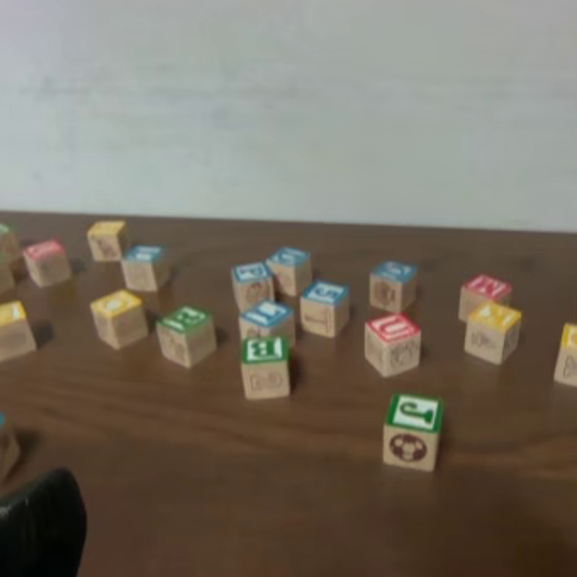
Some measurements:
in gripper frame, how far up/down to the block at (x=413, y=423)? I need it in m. 0.12 m down
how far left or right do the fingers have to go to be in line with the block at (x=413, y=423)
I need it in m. 0.04 m to the right
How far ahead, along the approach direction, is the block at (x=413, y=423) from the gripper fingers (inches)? approximately 7 in
